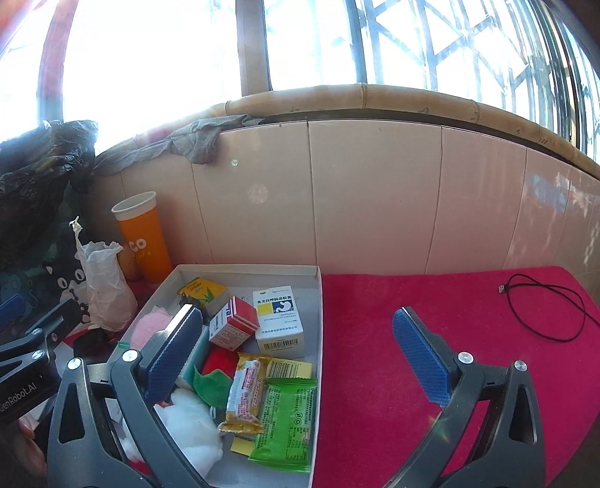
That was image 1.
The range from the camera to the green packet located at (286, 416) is 16.1 cm.
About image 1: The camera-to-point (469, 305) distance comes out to 28.0 cm.
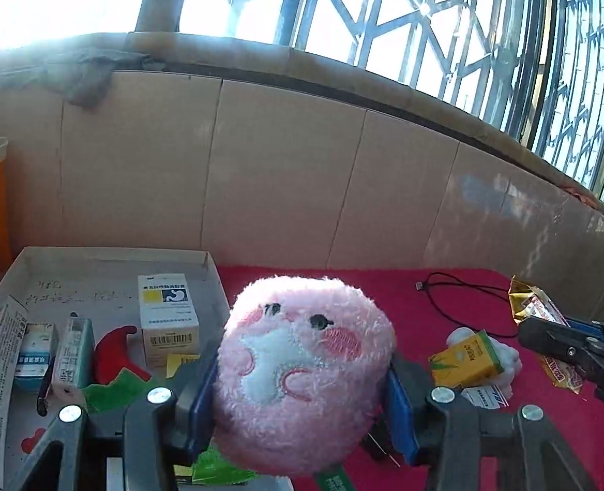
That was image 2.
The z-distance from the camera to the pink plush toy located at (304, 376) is 8.3 cm.
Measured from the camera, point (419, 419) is 7.2 cm away.
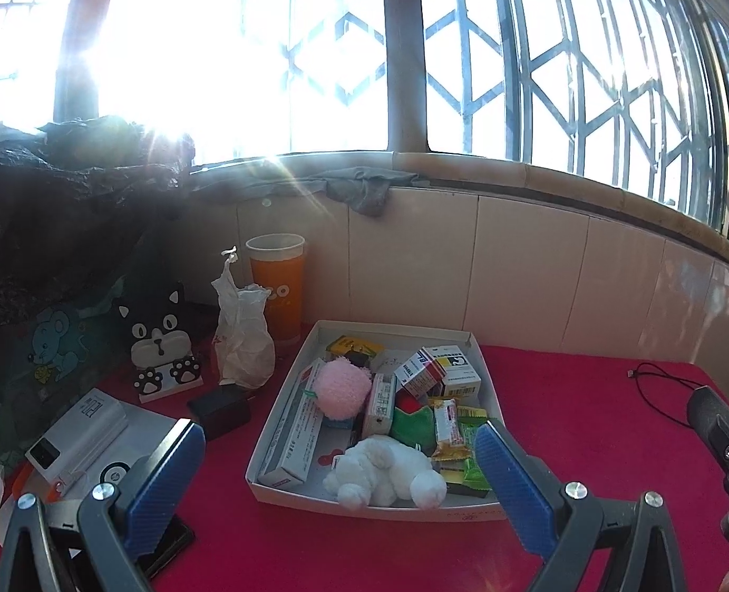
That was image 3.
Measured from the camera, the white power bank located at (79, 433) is 24.0 cm away.
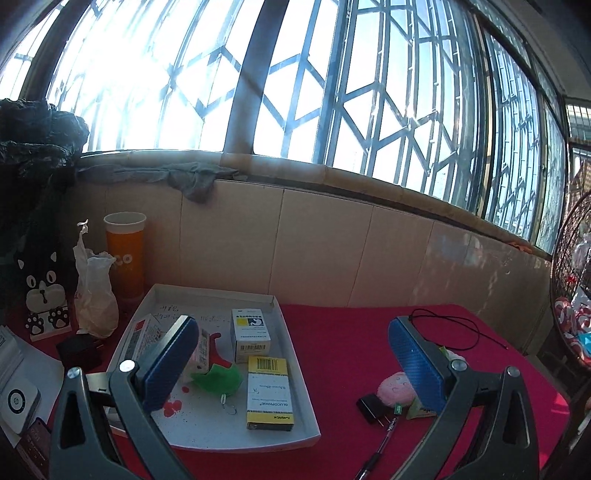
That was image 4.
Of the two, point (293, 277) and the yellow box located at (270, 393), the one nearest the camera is the yellow box located at (270, 393).
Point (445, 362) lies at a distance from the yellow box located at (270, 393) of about 24.6 cm.
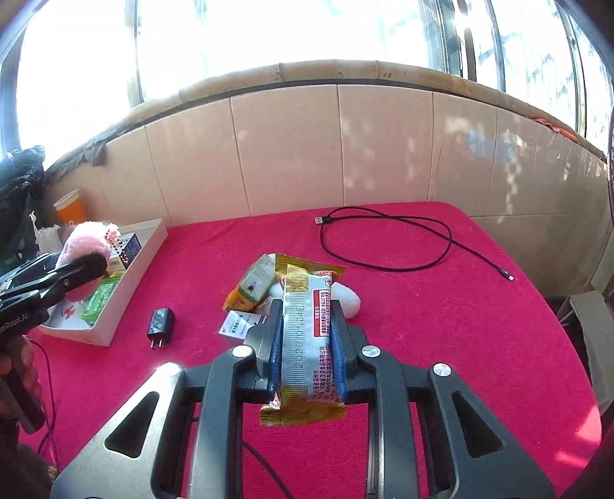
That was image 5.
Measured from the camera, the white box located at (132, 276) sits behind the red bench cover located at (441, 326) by 10.1 cm.
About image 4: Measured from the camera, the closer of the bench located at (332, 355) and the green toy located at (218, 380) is the green toy.
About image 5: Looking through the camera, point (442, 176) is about 44.3 cm away.
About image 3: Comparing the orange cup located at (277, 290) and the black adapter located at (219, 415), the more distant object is the orange cup.
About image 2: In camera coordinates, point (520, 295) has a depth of 15.2 cm.
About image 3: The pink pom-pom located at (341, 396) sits 32.1 cm from the camera.
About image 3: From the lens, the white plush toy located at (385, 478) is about 24.1 cm away.
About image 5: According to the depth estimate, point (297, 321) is 10.0 cm from the camera.
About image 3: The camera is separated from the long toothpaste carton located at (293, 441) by 27.9 cm.
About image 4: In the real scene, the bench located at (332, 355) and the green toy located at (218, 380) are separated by 21.4 cm, point to point.
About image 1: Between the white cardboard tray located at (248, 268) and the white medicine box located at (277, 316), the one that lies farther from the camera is the white cardboard tray.
